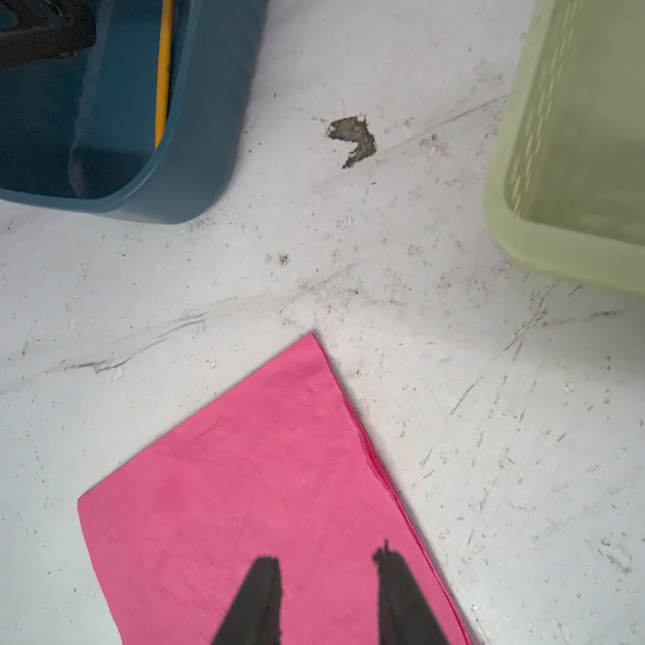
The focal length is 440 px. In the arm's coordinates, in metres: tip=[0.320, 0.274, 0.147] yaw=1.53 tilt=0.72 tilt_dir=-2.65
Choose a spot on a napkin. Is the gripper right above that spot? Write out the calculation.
Napkin: at (246, 476)
Spot straight below the gripper: (425, 473)
Error right in the picture ≈ -0.098 m
Error up in the picture ≈ -0.007 m
Picture right, in the arm's axes = (cos(yaw), sin(yaw)) = (cos(1.53), sin(1.53)) = (0.041, 0.999)
Picture up, in the arm's axes = (-sin(yaw), cos(yaw)) = (-0.999, 0.041)
Move = error right × picture right + error up × picture up = -0.098 × (0.041, 0.999) + (-0.007) × (-0.999, 0.041) = (0.003, -0.098) m
New position = tip + move = (0.320, 0.274) + (0.003, -0.098) = (0.323, 0.176) m
Length of the move = √(0.003² + (-0.098)²) = 0.098 m
Lined up (within 0.02 m)? 0.098 ≥ 0.02, so no
